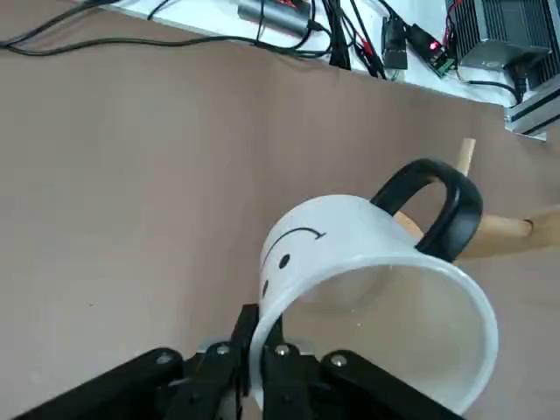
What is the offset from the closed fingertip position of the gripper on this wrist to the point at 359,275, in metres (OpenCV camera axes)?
(0.054, -0.015, 0.043)

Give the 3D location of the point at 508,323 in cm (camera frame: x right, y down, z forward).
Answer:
(28.8, 13.8, 42.6)

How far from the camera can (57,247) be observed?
34.5cm

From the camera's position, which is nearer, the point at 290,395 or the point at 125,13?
the point at 290,395

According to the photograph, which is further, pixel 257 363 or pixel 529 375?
pixel 529 375

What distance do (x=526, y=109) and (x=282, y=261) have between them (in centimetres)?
49.2

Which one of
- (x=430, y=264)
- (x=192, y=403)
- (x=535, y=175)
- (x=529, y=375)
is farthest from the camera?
(x=535, y=175)

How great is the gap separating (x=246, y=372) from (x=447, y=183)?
110 millimetres

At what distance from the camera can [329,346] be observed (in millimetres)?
186

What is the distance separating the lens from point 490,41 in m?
0.46

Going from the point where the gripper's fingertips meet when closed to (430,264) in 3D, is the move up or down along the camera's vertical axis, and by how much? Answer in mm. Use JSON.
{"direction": "up", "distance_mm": 33}

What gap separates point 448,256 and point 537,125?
0.47 m

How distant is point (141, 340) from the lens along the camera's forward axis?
1.116 feet

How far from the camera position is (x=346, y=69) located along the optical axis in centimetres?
46.8

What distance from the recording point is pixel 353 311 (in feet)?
0.66

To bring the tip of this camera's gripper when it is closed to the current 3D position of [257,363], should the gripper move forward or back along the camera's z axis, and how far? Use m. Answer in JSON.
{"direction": "back", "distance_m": 0.034}

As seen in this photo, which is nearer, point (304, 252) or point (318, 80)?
point (304, 252)

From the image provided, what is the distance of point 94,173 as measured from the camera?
1.211 ft

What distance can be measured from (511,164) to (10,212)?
0.62 metres

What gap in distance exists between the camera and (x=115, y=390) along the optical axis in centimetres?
9.0

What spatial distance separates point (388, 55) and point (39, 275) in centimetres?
50.5

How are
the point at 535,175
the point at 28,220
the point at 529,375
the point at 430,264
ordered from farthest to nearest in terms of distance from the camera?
the point at 535,175 > the point at 529,375 > the point at 28,220 > the point at 430,264

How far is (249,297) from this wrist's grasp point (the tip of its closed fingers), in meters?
0.22

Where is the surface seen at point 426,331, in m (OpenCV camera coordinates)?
(0.069, 0.055, 0.161)

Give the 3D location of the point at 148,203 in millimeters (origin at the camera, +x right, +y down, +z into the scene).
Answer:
(-147, -13, 373)

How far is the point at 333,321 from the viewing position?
0.653 feet

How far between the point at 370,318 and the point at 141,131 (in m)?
0.33
